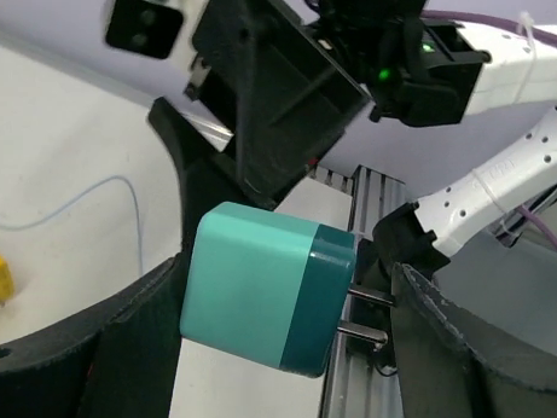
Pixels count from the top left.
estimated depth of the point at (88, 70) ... 81.0 cm
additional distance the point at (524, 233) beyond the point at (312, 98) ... 66.1 cm
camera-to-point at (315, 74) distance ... 22.9 cm
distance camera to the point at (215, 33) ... 25.9 cm
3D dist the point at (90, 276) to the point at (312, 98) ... 39.5 cm
